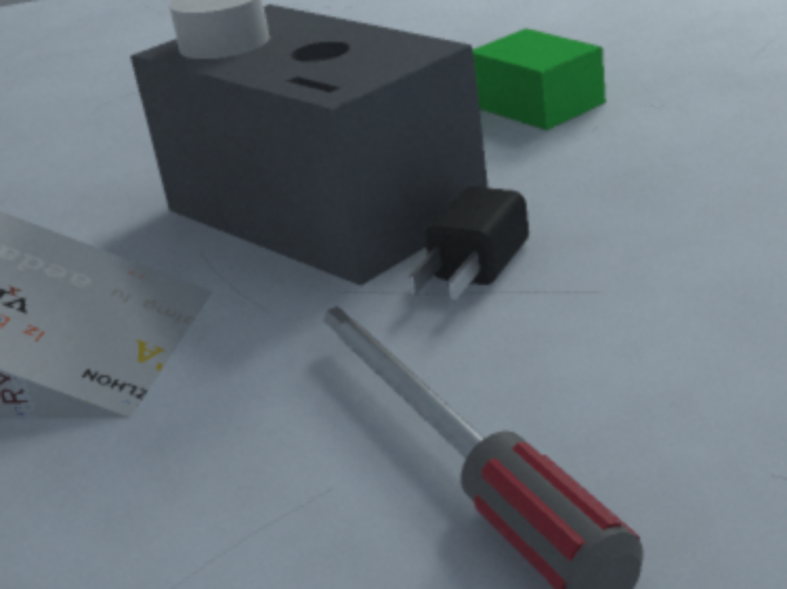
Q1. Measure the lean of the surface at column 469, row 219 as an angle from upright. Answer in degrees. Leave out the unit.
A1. 89

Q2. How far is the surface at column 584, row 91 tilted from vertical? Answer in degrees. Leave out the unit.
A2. 0

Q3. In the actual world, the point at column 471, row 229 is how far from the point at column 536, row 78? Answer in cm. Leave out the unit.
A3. 11.7

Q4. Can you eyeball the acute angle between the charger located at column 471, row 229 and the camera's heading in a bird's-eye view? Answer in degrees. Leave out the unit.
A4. 32

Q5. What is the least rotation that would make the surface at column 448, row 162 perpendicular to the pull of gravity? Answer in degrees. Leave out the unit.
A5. 90

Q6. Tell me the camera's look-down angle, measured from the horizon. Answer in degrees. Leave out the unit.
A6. 30

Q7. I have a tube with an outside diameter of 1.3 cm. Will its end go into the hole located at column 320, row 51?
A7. yes

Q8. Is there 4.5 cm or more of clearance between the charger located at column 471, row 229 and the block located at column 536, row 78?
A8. yes

